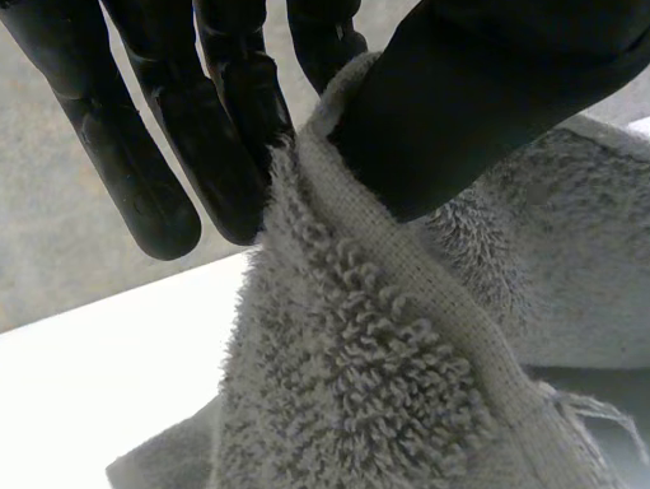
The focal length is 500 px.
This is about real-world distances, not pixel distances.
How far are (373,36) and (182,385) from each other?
0.497m

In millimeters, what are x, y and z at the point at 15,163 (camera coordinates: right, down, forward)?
(-360, -94, 564)

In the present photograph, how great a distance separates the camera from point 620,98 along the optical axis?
836 millimetres

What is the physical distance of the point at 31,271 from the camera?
0.606 meters

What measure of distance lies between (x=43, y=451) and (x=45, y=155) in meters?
0.344

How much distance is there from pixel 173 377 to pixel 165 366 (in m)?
0.024

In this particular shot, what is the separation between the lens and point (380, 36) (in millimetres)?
666

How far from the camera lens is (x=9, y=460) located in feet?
1.271

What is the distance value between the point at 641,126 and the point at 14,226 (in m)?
0.946

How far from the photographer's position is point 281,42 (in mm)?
625

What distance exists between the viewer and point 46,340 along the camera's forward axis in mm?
567

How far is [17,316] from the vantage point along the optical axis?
61.5 centimetres

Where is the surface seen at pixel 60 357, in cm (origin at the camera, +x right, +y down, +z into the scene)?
(-28.6, 12.2, 52.5)

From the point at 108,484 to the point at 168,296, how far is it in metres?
0.290

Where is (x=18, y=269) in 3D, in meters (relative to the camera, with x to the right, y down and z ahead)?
(-0.380, 0.031, 0.600)

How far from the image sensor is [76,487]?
344 millimetres

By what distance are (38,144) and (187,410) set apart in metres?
0.376

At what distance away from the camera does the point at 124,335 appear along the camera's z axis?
0.538 meters
